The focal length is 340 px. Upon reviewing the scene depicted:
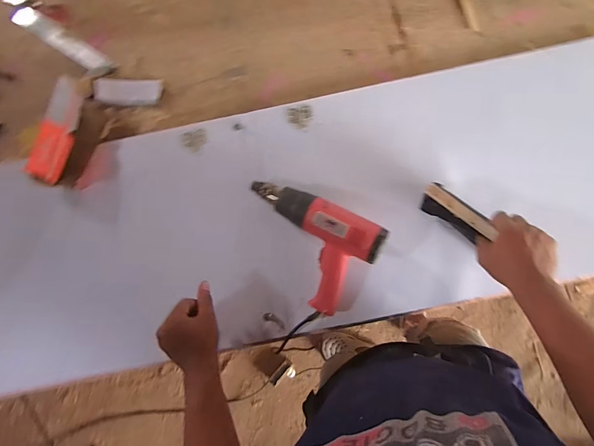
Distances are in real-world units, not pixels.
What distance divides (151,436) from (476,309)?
1.574 m

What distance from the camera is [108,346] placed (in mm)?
956

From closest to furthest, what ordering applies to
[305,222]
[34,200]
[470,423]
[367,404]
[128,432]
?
[470,423] → [367,404] → [305,222] → [34,200] → [128,432]

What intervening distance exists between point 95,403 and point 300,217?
5.252 feet

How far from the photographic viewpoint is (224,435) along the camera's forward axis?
0.520 m

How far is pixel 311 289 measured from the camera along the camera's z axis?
2.069 ft

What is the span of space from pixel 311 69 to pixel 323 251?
436mm

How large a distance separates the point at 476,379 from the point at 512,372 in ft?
0.721

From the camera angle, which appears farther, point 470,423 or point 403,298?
point 403,298

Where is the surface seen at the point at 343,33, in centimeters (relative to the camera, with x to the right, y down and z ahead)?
(11.2, -43.8, 77.8)

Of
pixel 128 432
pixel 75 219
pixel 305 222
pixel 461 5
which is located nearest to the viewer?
pixel 305 222

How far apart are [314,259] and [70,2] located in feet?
2.896

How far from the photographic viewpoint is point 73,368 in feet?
3.011

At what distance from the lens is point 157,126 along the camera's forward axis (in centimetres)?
79.9

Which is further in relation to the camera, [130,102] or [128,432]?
[128,432]

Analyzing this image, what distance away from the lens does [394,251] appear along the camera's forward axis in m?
0.639

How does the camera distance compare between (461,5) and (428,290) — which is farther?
(461,5)

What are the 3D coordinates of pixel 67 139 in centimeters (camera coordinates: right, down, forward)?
(-46.7, -17.2, 75.8)

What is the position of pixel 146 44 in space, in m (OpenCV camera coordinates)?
(-0.354, -0.429, 0.858)

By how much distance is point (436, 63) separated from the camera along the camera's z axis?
2.342 feet

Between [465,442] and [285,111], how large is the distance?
63.7 cm

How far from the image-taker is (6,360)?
2.781ft

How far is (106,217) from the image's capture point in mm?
853
